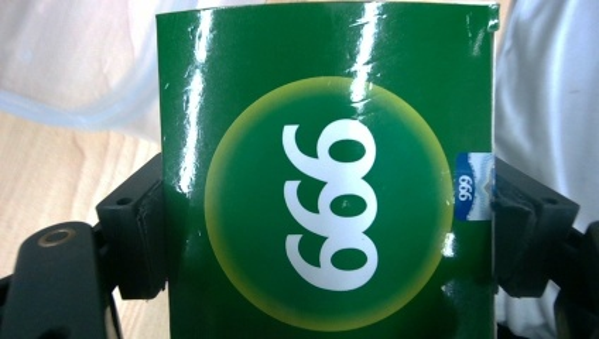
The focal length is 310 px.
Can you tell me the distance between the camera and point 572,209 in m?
0.065

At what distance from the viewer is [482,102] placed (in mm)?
70

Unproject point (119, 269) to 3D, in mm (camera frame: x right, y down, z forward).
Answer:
(-43, 24, 72)

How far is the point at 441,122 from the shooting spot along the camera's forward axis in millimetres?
70

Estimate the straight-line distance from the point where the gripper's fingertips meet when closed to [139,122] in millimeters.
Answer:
157

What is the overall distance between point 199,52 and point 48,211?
0.210 meters

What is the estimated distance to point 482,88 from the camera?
7.0 centimetres

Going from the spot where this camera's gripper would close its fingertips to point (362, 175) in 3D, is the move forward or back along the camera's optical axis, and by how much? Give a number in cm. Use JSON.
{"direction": "back", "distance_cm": 3.7}

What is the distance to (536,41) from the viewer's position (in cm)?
23.0

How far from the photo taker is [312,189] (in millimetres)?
71

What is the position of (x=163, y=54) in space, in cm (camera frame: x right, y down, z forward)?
(-3.2, -2.7, 7.2)

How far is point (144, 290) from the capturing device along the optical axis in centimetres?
7.5

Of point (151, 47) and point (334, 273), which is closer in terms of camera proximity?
point (334, 273)

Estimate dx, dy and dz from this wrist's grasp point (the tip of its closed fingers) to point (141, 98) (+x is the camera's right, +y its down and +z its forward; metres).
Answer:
(-0.114, -0.045, 0.104)

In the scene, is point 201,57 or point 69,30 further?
point 69,30

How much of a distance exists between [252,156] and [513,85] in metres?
0.253

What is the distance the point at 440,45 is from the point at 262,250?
0.062m

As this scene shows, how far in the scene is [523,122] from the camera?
0.764 ft

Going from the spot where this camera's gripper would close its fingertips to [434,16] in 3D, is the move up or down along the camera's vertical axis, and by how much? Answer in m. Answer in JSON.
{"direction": "up", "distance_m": 0.029}

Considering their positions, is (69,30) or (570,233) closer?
(570,233)

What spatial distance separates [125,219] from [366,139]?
5.7cm

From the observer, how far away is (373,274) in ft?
0.240

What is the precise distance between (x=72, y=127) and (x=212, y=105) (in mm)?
197

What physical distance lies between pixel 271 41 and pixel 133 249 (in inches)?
2.24

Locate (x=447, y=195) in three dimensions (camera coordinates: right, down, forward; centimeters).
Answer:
(3.4, 0.6, 7.2)
